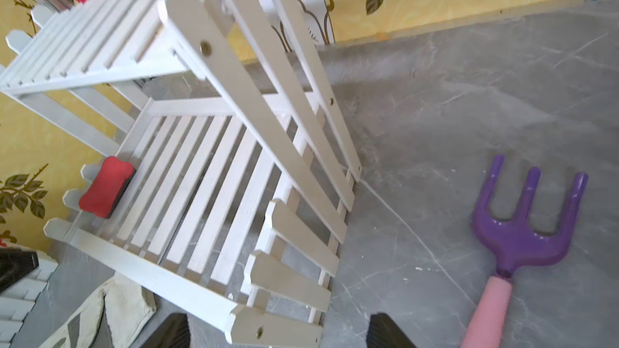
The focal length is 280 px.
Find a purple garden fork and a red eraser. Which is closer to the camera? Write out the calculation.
Purple garden fork: pixel (518, 247), depth ~ 25.9 cm
Red eraser: pixel (100, 199), depth ~ 34.2 cm
Depths: 25.9 < 34.2
Answer: purple garden fork
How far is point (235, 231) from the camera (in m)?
0.26
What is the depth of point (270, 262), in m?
0.20
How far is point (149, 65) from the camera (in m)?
0.15
